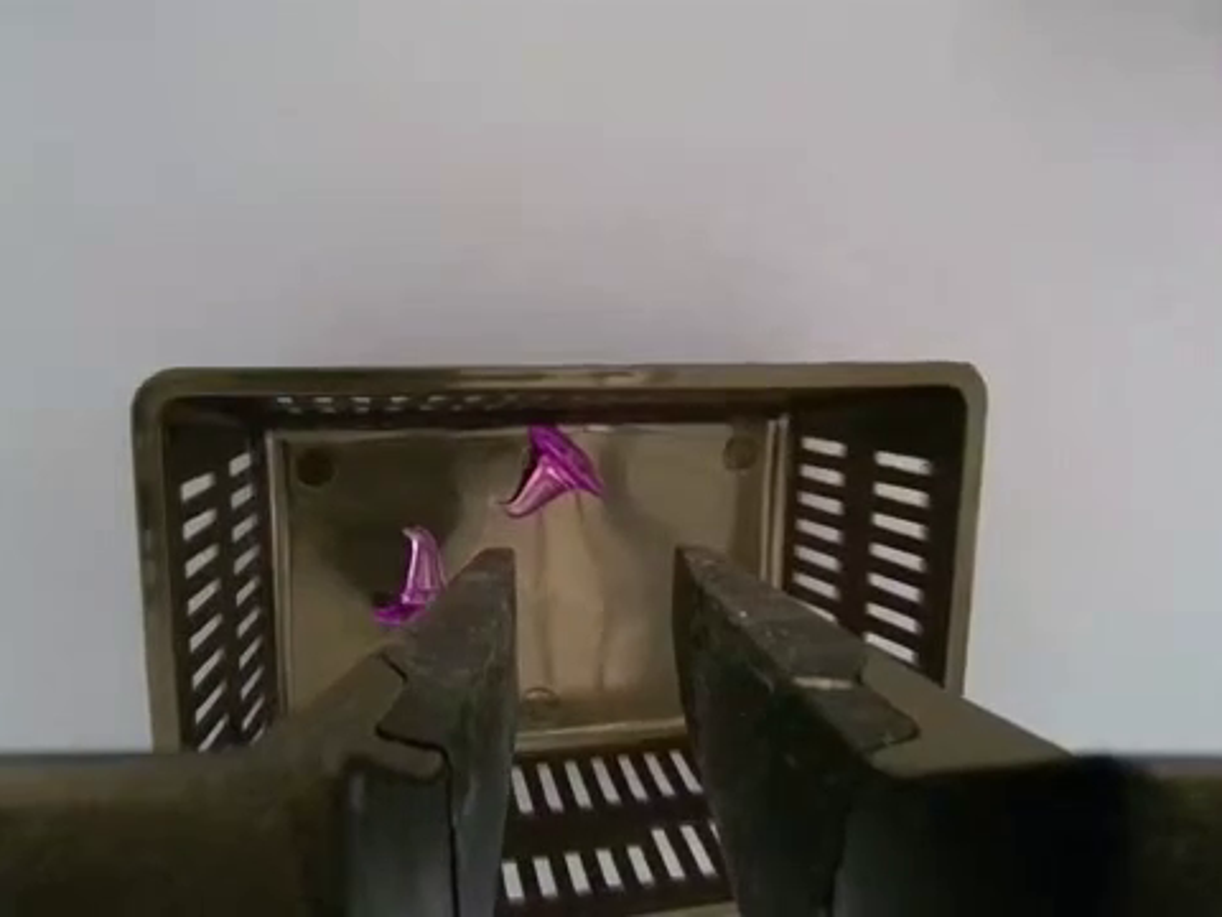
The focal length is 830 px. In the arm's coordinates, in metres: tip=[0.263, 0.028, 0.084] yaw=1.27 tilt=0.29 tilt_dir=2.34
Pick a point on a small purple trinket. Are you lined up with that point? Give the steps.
Small purple trinket: pixel (558, 467)
Spot straight below the gripper: (516, 497)
Offset right in the picture ≈ 0.009 m
Offset up in the picture ≈ 0.007 m
Picture right, in the arm's axes = (cos(yaw), sin(yaw)) = (cos(1.27), sin(1.27)) = (0.296, 0.955)
Picture up, in the arm's axes = (-sin(yaw), cos(yaw)) = (-0.955, 0.296)
Move = offset right × picture right + offset up × picture up = 0.009 × (0.296, 0.955) + 0.007 × (-0.955, 0.296) = (-0.004, 0.011) m
Goal = tip + move = (0.263, 0.028) + (-0.004, 0.011) = (0.259, 0.039) m
Distance to move = √((-0.004)² + 0.011²) = 0.012 m
Lined up (within 0.02 m)? 0.012 < 0.02, so yes
